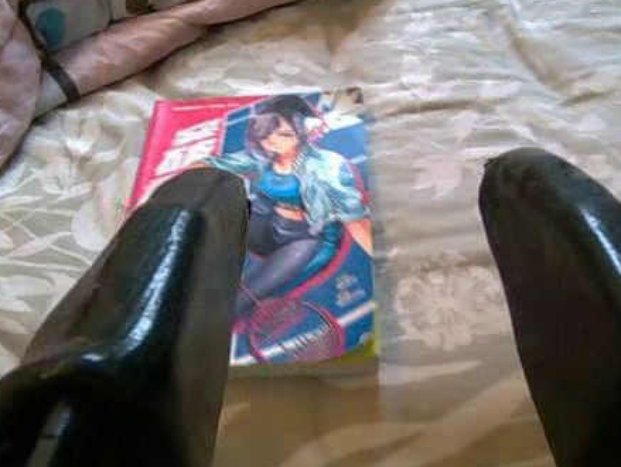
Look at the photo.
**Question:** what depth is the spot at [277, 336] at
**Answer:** 11 inches

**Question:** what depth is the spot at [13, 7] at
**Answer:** 16 inches

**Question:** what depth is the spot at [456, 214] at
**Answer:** 13 inches

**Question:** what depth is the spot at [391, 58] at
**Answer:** 17 inches

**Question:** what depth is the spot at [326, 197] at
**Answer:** 13 inches

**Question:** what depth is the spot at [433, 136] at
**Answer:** 15 inches

